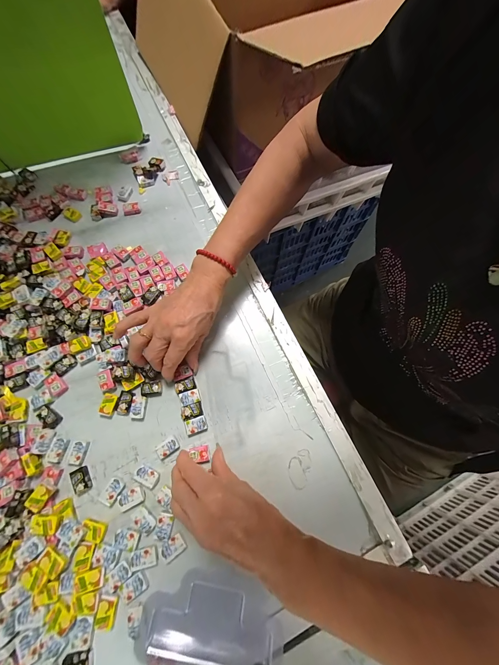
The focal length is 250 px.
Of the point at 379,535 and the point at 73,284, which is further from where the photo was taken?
the point at 73,284

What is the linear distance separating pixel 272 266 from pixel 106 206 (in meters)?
0.58

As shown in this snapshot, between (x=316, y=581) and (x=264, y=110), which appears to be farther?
(x=264, y=110)

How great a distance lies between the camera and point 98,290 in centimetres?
35.8

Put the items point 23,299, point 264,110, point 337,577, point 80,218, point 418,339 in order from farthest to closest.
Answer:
point 264,110
point 80,218
point 23,299
point 418,339
point 337,577

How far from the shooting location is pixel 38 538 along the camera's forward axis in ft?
0.85

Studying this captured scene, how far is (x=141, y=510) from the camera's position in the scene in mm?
274

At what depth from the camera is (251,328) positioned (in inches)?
13.77

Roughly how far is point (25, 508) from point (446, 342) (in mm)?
452

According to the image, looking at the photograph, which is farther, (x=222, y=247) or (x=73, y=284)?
(x=73, y=284)

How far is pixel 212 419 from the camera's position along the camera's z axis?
31.4 cm

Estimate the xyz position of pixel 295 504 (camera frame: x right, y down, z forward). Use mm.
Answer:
(53, 199, 285)

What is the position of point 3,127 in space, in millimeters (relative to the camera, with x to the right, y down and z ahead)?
(-340, -285, 342)

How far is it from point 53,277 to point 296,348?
36.5cm

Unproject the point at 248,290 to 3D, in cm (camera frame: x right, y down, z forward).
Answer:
(-0.1, -6.2, 36.9)

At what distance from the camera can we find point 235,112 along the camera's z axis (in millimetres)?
439

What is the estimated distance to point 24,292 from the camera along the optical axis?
0.35m

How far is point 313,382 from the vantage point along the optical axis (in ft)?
1.08

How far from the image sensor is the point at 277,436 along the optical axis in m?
0.31

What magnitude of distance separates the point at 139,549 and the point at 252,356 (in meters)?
0.25

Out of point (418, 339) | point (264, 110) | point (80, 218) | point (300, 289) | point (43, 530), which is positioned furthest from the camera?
point (300, 289)

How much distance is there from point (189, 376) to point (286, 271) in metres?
0.80

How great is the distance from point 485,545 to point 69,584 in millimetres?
916
